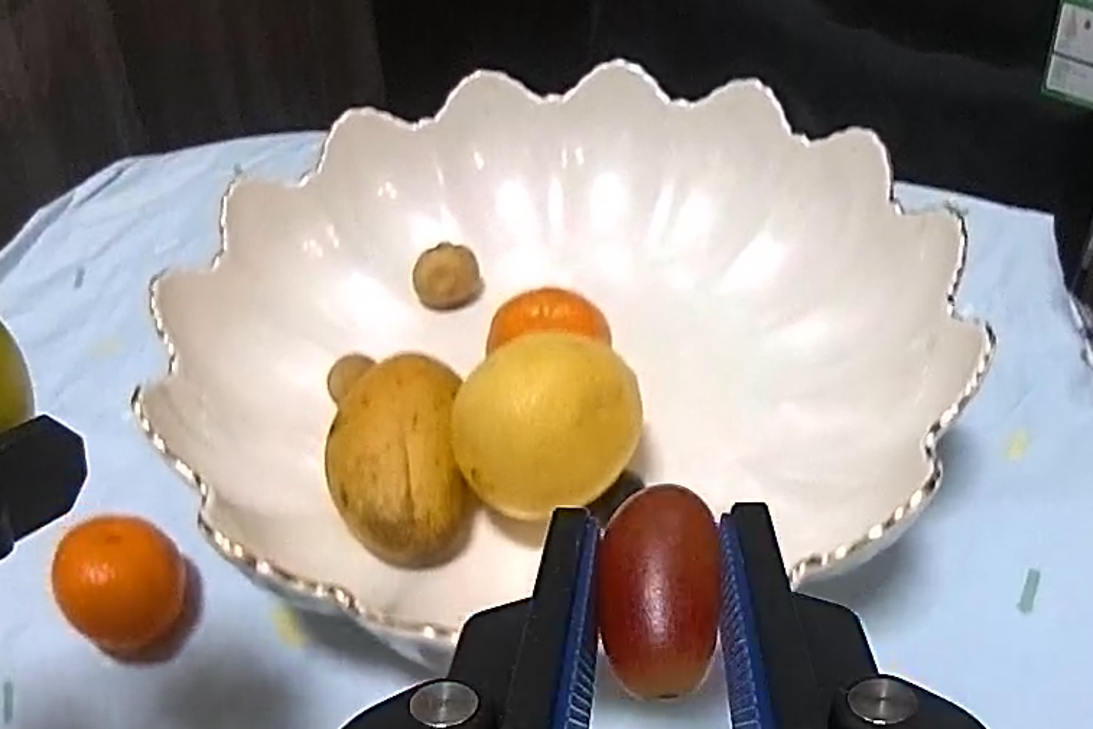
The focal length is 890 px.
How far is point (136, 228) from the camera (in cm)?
42.0
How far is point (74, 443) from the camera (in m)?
0.131
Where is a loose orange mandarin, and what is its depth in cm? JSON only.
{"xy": [120, 583], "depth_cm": 22.8}
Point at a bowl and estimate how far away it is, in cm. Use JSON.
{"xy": [789, 201], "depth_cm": 36.5}
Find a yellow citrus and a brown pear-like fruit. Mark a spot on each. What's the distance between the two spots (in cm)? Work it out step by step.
Yellow citrus: pixel (546, 425), depth: about 24.8 cm
Brown pear-like fruit: pixel (399, 461), depth: about 26.3 cm
Offset in the image plane: about 5.0 cm
Depth offset = 26.3 - 24.8 = 1.5 cm
Straight-line distance = sqrt(offset in the image plane^2 + depth offset^2) = sqrt(5.0^2 + 1.5^2) = 5.2 cm
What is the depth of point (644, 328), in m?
0.358
